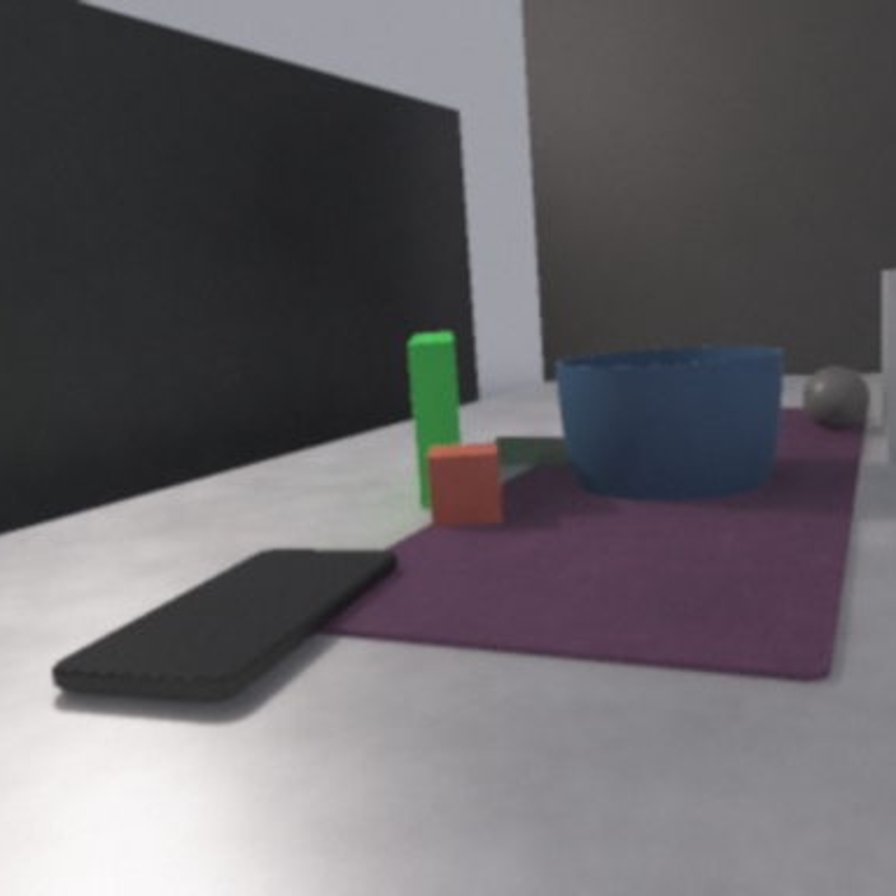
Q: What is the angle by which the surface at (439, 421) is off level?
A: roughly 90 deg
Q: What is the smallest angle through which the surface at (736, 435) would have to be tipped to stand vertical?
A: roughly 7 deg
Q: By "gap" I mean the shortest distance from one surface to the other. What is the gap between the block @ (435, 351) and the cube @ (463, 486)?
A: roughly 2.0 centimetres
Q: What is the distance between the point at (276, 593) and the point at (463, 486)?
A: roughly 15.8 centimetres
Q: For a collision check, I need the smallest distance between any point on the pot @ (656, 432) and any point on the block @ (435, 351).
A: roughly 6.5 centimetres
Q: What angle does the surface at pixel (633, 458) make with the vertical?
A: roughly 10 deg
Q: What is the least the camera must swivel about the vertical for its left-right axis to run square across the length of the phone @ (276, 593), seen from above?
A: roughly 19 deg
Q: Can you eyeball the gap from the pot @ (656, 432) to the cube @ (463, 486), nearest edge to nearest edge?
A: roughly 5.2 centimetres
